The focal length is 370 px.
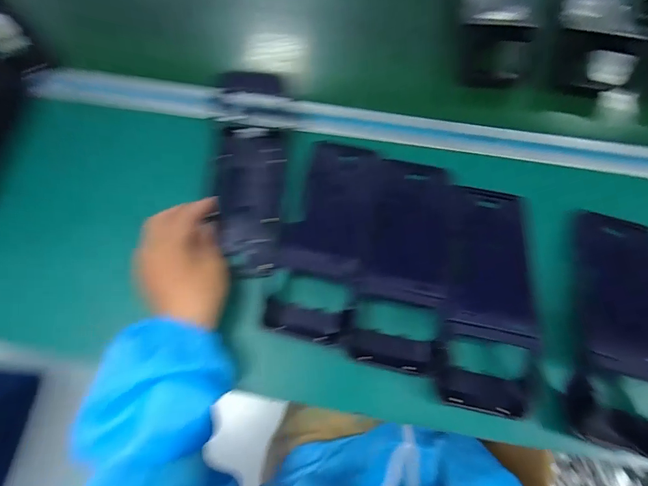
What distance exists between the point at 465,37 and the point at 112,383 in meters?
0.60

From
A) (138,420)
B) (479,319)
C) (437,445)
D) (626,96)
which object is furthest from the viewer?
(626,96)

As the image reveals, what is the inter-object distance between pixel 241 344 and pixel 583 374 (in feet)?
1.00

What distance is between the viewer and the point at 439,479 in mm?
374

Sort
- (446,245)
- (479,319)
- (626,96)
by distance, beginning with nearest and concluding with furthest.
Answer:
1. (479,319)
2. (446,245)
3. (626,96)

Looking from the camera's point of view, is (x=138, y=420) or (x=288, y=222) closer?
(x=138, y=420)

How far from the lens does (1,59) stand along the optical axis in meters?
0.47

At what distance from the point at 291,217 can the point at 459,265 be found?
172 millimetres

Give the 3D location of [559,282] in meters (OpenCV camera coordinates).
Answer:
(0.233, 0.039, 0.366)

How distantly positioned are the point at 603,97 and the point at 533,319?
13.75 inches

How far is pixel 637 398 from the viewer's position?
33.8 cm

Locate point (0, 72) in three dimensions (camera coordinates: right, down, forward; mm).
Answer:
(-406, -214, 468)

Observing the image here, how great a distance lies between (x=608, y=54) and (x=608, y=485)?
2.934ft

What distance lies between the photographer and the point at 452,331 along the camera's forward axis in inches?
12.94

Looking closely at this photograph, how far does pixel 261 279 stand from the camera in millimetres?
369

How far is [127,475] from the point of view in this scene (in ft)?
0.88

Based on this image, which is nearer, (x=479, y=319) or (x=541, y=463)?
(x=479, y=319)

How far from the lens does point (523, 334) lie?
1.047 feet

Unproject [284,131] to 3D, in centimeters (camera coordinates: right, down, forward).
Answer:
(-4.7, -13.2, 43.9)

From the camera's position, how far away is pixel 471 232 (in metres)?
0.38

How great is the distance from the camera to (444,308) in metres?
0.33

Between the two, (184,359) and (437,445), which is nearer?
(184,359)

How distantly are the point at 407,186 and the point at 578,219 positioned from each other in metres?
0.19
